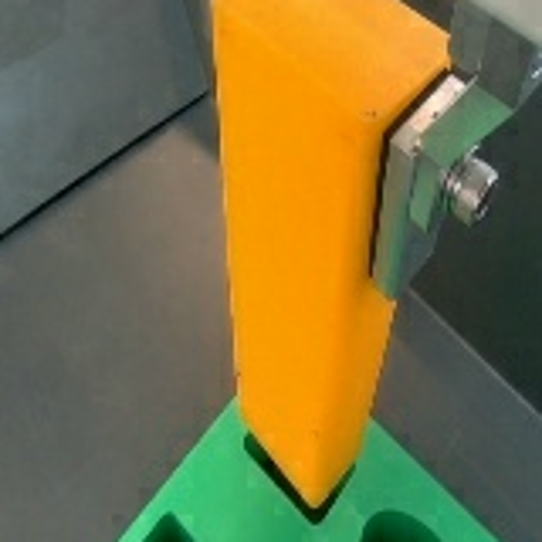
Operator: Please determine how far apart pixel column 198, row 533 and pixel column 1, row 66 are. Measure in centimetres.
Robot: 32.1 centimeters.
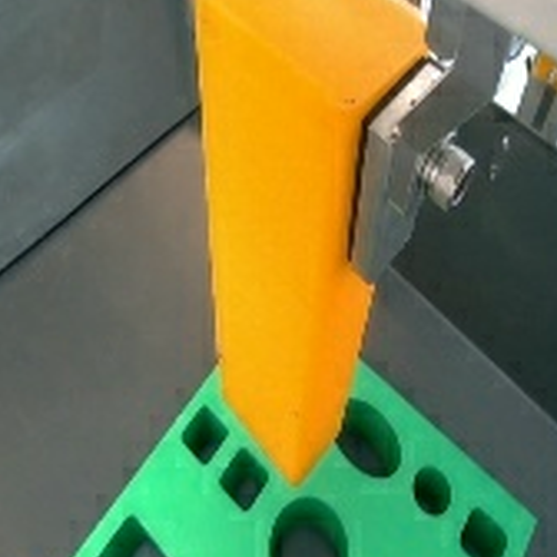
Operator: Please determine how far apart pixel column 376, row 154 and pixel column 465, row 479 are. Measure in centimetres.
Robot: 30.8 centimeters.
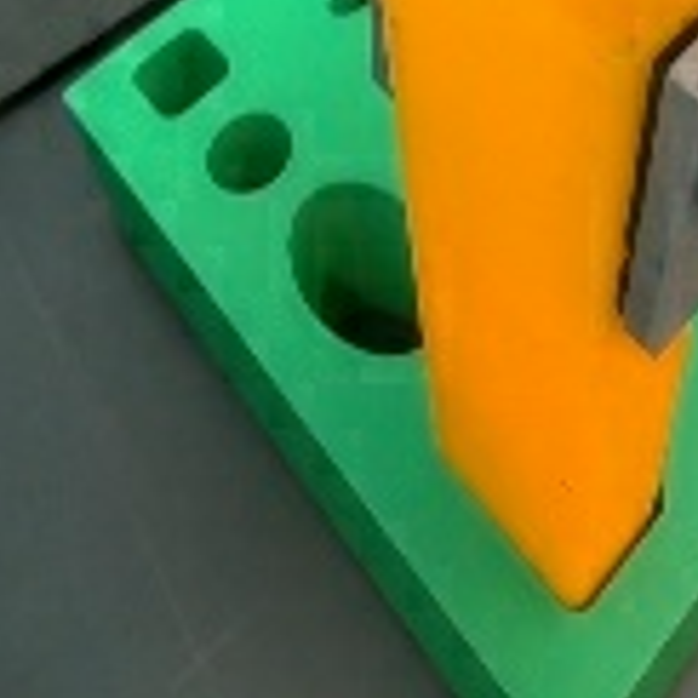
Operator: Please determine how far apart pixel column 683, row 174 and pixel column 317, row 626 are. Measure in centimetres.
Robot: 18.6 centimeters.
